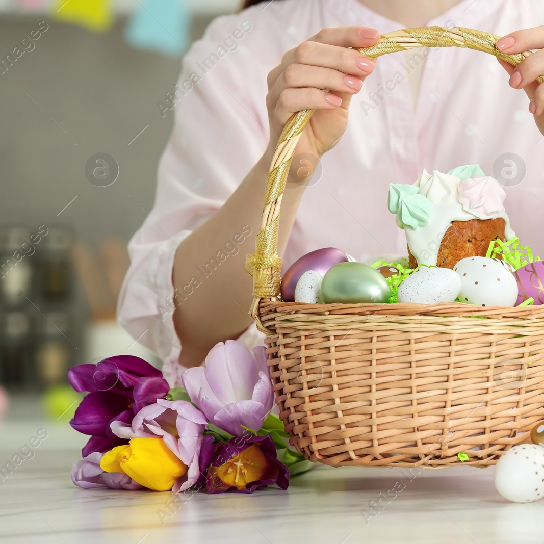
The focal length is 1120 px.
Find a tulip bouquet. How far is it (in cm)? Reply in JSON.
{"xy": [183, 425], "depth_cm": 90.9}
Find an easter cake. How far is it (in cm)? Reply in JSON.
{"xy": [450, 215], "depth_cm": 97.6}
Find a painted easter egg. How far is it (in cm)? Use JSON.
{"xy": [354, 285], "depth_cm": 88.2}
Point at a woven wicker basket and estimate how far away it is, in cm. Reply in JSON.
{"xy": [430, 346], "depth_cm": 85.2}
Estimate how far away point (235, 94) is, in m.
1.275
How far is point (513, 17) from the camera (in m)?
1.296
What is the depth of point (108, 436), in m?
0.943
